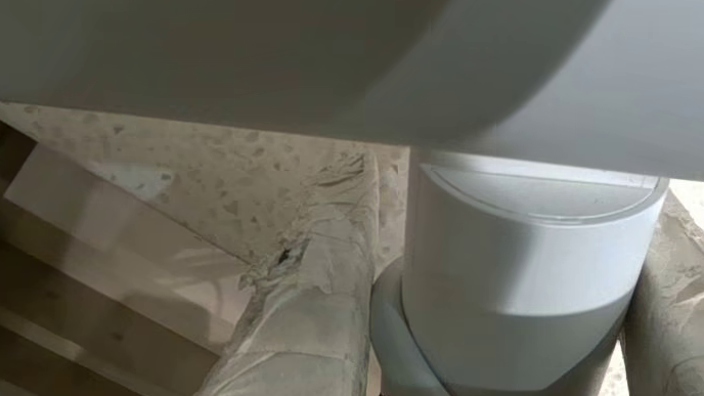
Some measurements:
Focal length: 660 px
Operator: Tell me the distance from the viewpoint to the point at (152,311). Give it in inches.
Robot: roughly 30.9 inches
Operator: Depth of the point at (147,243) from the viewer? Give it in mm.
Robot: roughly 767 millimetres
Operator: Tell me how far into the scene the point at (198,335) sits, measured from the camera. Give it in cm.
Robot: roughly 79.5 centimetres
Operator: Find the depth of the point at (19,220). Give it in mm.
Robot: roughly 757 millimetres
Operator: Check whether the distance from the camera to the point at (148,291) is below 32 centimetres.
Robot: nope
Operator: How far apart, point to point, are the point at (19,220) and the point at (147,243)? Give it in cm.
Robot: roughly 13.1 centimetres
